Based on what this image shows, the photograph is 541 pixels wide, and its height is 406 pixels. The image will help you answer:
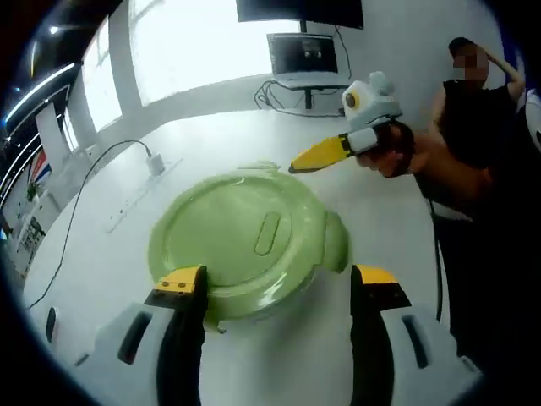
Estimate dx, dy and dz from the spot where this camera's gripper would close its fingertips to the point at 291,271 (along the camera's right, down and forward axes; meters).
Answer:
(0.012, 0.001, -0.009)

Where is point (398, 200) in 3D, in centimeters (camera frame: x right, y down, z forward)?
(20.4, 0.5, 25.0)

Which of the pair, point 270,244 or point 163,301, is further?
point 270,244

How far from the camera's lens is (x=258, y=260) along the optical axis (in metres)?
0.125

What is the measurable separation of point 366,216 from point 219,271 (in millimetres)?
208

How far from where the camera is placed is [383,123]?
0.577 ft

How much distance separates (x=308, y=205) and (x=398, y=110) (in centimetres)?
18.9

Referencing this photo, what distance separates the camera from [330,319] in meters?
0.138

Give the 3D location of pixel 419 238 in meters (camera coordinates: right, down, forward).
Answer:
(0.201, 0.058, 0.187)

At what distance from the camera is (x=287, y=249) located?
0.428ft

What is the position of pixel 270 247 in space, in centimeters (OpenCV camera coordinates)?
(-0.5, 3.8, 13.3)

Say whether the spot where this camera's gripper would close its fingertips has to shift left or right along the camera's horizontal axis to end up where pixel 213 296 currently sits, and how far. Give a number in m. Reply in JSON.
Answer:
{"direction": "left", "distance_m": 0.041}

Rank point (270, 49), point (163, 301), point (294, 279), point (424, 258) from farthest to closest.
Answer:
point (270, 49) → point (424, 258) → point (294, 279) → point (163, 301)

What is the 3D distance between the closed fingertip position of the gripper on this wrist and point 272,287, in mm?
19

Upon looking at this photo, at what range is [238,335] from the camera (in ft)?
0.435

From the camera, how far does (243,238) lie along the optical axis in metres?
0.142

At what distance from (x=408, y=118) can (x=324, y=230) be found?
3.757 feet

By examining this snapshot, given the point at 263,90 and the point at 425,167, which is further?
the point at 263,90

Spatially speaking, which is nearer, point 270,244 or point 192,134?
point 270,244

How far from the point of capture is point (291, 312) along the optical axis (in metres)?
0.149

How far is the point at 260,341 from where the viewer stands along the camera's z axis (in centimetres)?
12.8

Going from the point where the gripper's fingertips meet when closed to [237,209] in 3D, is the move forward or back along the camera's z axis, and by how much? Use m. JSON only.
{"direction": "forward", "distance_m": 0.044}

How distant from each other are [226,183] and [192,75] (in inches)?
58.76

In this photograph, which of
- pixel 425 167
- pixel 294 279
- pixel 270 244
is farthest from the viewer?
pixel 425 167

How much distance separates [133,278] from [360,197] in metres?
0.375

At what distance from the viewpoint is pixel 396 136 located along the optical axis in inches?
7.16

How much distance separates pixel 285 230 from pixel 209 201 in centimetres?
8.9
